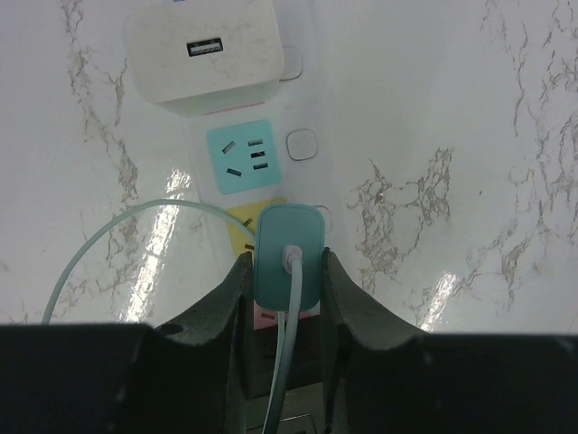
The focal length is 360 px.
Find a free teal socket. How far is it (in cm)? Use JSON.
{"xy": [241, 149], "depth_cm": 18.6}
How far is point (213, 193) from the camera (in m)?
0.217
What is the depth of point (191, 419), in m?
0.057
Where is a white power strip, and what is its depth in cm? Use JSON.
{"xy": [298, 108], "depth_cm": 21.5}
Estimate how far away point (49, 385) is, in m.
0.032
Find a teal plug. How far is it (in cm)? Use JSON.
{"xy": [285, 223], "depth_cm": 13.9}
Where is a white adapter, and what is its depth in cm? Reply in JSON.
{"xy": [205, 56], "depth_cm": 12.5}
